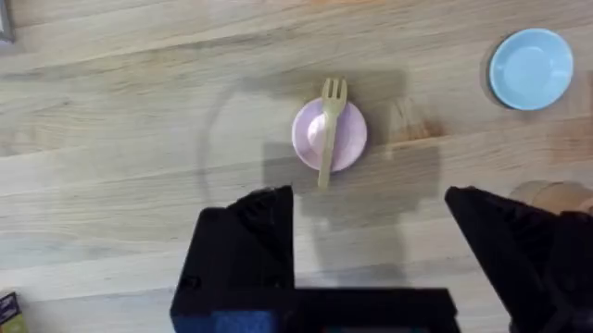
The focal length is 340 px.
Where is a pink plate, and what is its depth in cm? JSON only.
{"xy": [308, 125], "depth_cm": 36.3}
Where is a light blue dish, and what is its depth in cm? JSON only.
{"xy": [532, 61], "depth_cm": 34.1}
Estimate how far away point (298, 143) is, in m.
0.363
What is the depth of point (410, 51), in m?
0.352
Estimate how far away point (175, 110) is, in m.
0.376
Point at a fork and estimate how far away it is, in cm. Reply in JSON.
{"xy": [334, 92], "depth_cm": 34.5}
